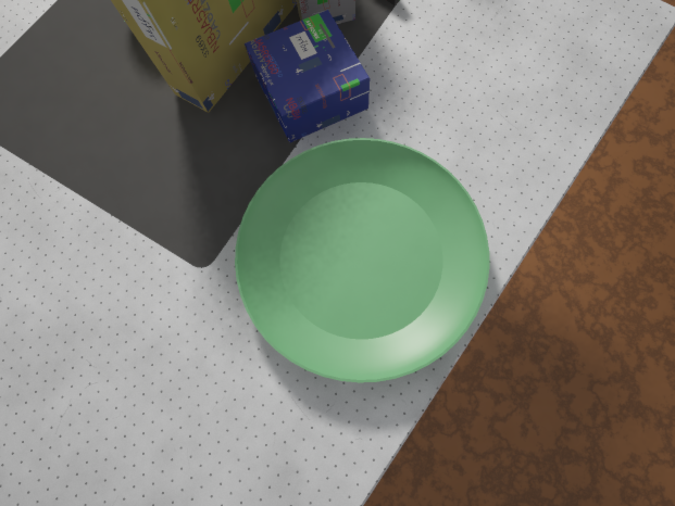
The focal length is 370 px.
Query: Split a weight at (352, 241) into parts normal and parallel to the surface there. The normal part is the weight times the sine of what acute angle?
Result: 90°.
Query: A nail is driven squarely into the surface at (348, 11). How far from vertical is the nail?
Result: 90°.
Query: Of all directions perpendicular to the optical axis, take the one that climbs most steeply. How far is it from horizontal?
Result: 17°.
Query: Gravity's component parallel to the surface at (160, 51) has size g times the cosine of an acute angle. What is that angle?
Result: 0°.
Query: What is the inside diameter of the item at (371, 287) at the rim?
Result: 7.5 inches.
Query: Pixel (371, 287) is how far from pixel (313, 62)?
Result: 7.7 inches.
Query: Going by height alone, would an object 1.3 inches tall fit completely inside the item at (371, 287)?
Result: No.
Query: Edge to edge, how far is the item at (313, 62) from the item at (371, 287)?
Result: 1.1 inches.
